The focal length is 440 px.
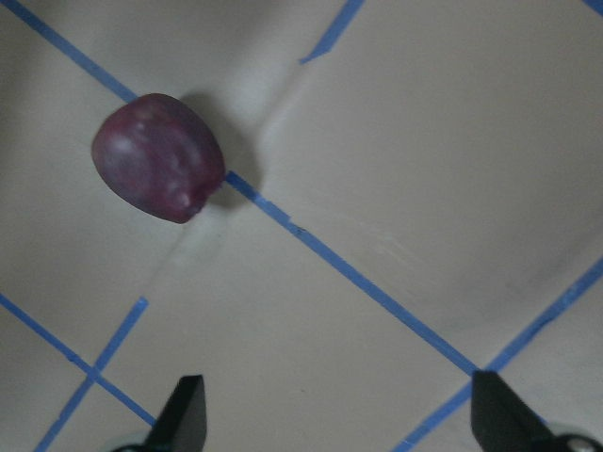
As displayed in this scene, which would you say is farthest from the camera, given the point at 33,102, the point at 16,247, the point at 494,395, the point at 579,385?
the point at 16,247

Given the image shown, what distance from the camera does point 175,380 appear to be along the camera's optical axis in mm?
392

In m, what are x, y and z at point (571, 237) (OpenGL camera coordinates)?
(0.181, -0.007, -0.294)

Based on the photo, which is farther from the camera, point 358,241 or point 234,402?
point 234,402

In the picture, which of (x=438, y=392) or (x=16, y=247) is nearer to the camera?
(x=438, y=392)

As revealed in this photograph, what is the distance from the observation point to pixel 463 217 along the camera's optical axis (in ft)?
1.004

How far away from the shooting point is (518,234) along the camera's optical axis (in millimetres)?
301

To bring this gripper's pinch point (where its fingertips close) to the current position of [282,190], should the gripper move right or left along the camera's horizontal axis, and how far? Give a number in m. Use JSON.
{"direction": "left", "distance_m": 0.028}

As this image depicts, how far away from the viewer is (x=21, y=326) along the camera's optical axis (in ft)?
1.354

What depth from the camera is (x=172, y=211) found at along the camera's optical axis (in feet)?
0.978

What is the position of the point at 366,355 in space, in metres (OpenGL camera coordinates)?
(0.050, -0.102, -0.347)

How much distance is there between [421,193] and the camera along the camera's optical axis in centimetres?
30.8

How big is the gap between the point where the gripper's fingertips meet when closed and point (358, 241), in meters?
0.174

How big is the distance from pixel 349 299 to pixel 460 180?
0.121 metres

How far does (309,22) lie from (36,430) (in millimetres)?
468

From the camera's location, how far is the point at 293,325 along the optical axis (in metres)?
0.354

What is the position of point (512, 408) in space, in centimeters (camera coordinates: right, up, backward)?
(5.7, -4.9, -11.9)

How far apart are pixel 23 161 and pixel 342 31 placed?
285mm

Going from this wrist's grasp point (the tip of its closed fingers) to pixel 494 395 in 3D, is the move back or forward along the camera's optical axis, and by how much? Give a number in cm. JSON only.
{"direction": "back", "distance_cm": 3.2}

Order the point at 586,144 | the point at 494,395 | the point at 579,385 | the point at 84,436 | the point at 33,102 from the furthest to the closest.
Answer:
the point at 84,436 > the point at 33,102 > the point at 579,385 > the point at 586,144 > the point at 494,395

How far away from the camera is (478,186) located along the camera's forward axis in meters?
0.299

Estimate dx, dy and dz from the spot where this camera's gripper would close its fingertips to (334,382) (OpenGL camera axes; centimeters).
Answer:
(1.4, -7.0, -19.9)

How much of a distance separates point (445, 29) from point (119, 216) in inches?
11.15

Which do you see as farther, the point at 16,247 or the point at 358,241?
the point at 16,247

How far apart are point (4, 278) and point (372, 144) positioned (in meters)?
0.355

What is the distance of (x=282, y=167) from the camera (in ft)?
1.066

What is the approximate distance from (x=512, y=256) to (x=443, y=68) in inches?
5.41
